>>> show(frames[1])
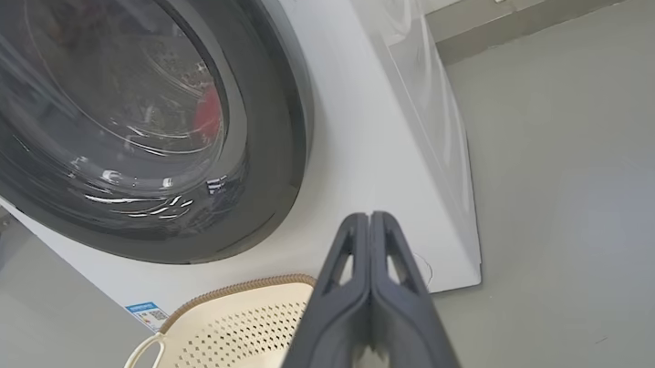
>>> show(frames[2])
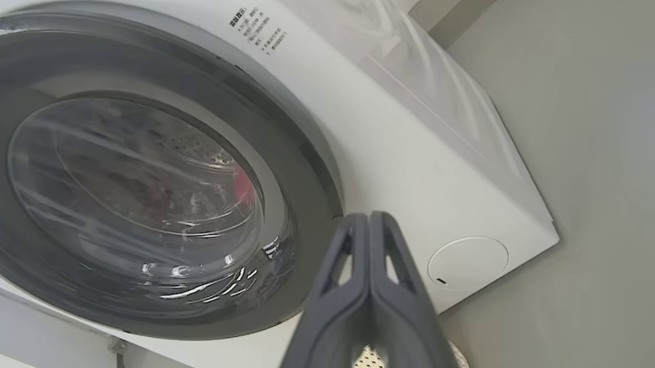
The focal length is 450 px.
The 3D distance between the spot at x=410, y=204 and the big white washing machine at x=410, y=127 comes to ten centimetres.
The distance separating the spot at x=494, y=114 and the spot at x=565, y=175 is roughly fifteen centimetres.
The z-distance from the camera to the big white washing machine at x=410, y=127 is forty-four centimetres.
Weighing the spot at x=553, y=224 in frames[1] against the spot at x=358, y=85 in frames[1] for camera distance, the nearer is the spot at x=358, y=85 in frames[1].
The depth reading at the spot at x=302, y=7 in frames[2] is forty centimetres.
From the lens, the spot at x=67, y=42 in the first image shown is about fifty centimetres away.
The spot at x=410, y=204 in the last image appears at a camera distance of fifty-one centimetres.
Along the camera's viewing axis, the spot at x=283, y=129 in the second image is forty centimetres out.
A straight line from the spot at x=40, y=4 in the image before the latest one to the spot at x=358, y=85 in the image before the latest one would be thirty-four centimetres long.
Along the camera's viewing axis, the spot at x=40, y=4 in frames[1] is forty-six centimetres out.
